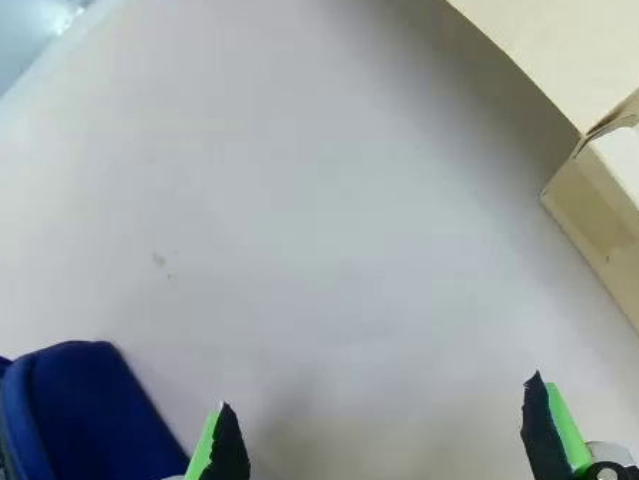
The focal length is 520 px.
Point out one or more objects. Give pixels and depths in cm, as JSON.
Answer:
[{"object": "pouch", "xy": [53, 443], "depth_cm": 18.2}]

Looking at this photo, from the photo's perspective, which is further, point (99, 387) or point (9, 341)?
point (9, 341)

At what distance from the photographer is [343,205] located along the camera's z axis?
0.255 metres

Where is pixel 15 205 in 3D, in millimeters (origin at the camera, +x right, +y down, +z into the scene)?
(-200, -22, 300)

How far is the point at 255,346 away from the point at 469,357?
0.341 feet

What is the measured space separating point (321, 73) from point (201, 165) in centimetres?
8.1

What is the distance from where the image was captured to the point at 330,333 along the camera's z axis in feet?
0.810

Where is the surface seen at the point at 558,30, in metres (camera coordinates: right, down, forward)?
(0.083, -0.074, 0.159)

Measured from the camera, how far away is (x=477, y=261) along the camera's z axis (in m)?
0.237

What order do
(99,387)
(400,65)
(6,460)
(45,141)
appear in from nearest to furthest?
(6,460) → (99,387) → (400,65) → (45,141)

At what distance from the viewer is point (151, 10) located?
300 mm

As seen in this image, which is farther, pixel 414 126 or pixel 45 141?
pixel 45 141

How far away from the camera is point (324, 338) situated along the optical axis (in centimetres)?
24.7

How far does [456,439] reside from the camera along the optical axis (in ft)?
0.745

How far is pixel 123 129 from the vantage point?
289mm

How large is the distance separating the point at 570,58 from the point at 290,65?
0.159 meters

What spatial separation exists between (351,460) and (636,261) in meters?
0.158

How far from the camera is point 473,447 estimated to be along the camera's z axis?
0.737 ft
